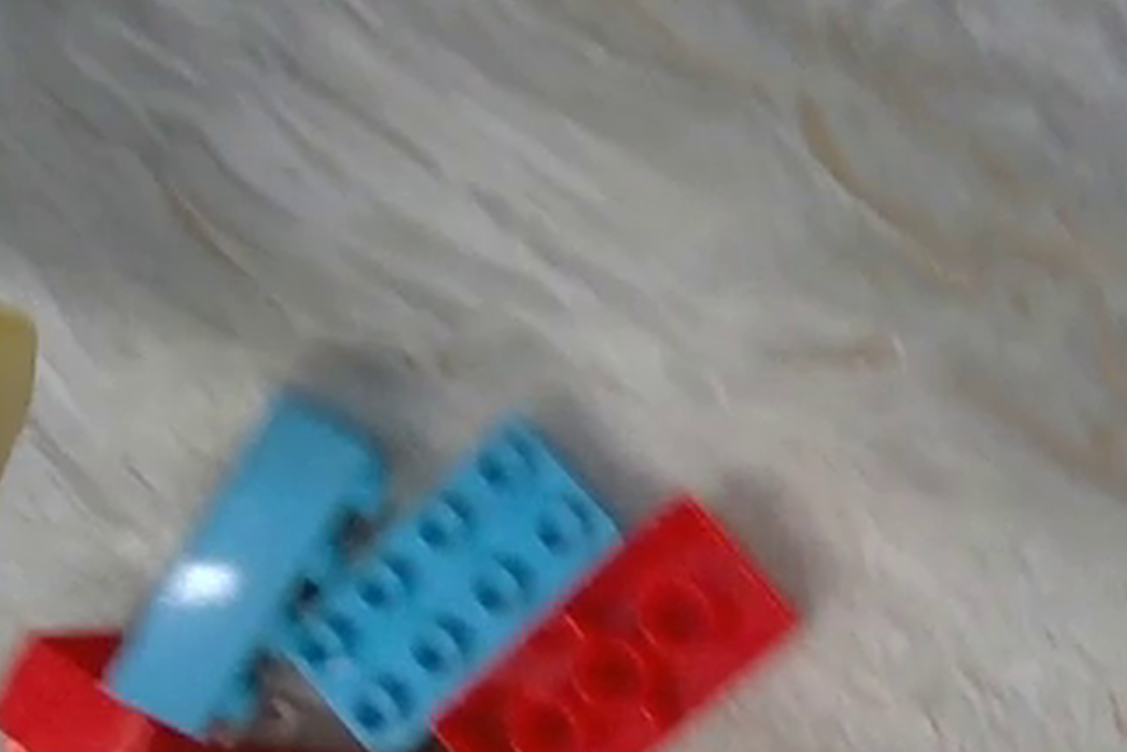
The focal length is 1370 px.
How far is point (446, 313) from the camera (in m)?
0.275
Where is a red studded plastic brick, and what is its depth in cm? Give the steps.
Position in the image: (663, 627)
Edge pixels: (558, 611), (669, 737)
Apparent span = sqrt((669 - 558)^2 + (737 - 611)^2) = 168 px
Real span ≈ 3.0 cm
Distance = focal length * real span / apparent span = 1370 * 3.0 / 168 = 24.5 cm
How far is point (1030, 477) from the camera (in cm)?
25.2
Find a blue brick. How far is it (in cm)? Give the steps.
Position in the image: (509, 536)
Edge pixels: (334, 705), (567, 473)
Apparent span = sqrt((567 - 334)^2 + (705 - 473)^2) = 329 px
Real span ≈ 6.2 cm
Distance = focal length * real span / apparent span = 1370 * 6.2 / 329 = 25.8 cm
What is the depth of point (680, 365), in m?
0.265
